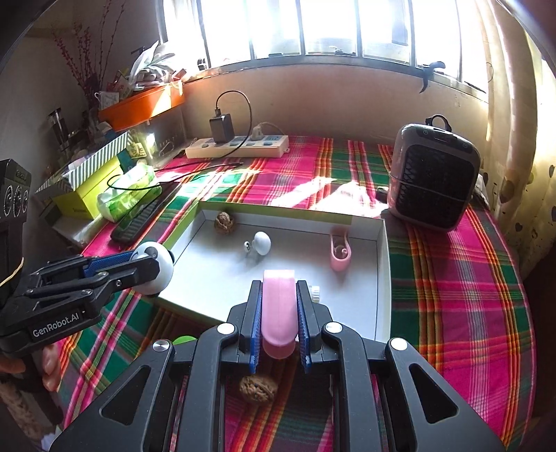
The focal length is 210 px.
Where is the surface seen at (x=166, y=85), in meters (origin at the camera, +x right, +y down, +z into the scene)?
(-0.292, -0.393, 0.413)

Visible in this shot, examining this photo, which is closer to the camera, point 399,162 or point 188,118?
point 399,162

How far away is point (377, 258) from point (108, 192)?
46.5cm

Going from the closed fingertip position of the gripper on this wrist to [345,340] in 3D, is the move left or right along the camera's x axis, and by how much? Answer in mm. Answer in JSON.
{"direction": "right", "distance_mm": 25}

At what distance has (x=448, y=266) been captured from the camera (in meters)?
0.199

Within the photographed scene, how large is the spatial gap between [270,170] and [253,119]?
257 millimetres

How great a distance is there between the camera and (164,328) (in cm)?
18.7

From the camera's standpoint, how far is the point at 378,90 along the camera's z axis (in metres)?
0.387

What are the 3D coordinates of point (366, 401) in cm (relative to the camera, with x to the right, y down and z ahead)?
(2.5, 4.8, 4.2)

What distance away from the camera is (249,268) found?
0.233 metres

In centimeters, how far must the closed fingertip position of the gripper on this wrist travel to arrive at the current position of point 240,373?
6.8

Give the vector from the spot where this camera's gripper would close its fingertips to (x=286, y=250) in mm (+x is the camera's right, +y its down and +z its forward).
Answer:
(11, -17, 115)

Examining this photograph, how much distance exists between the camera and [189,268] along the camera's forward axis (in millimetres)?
240

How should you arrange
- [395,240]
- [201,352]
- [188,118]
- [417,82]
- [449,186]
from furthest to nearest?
[188,118] > [417,82] > [395,240] > [449,186] > [201,352]

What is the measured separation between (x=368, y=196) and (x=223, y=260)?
0.749ft

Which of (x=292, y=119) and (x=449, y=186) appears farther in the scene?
(x=292, y=119)

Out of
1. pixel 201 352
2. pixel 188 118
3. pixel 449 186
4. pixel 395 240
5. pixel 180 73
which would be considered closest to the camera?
pixel 201 352

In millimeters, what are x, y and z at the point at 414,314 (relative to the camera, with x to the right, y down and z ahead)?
(137, 81, 169)

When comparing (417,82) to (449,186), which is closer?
(449,186)

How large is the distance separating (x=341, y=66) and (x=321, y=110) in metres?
0.134

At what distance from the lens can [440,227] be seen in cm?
22.1

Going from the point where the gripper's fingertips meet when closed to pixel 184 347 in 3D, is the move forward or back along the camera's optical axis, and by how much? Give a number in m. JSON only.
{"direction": "back", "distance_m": 0.060}

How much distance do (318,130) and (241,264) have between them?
0.436 meters

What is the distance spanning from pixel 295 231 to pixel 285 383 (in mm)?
174

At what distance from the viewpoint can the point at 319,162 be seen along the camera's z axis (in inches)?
15.64

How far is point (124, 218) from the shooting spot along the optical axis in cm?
32.5

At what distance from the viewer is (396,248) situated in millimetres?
231
